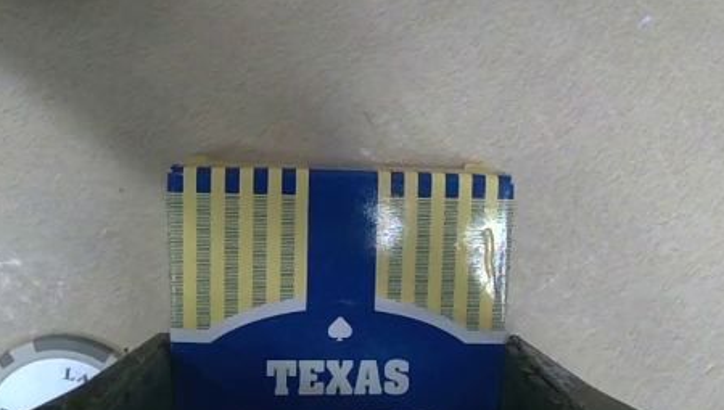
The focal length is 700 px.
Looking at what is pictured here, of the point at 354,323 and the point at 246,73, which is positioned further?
the point at 246,73

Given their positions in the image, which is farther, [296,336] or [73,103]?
[73,103]

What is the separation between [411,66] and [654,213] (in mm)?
64

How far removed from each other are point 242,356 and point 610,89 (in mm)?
98

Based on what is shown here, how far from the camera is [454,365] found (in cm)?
12.2

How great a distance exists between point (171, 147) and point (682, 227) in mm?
115

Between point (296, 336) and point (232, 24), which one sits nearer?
point (296, 336)

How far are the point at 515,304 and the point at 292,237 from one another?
2.49 inches

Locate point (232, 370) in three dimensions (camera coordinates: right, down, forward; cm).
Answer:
(-2.2, 2.8, 11.7)

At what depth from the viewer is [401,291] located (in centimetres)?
12.0

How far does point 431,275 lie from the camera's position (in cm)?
12.1

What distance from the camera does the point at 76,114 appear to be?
0.144 metres

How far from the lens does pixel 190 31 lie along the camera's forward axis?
5.70 inches

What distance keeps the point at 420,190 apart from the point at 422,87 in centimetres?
3.7

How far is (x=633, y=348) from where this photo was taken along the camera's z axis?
0.530 ft

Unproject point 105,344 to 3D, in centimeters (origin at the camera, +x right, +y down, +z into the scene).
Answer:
(-5.6, 3.0, 14.9)

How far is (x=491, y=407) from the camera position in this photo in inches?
4.18

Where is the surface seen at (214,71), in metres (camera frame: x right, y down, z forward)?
(-0.031, -0.028, 0.146)

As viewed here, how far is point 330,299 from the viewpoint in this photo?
11.9 centimetres

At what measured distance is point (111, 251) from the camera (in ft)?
0.484

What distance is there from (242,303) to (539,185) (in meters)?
0.074
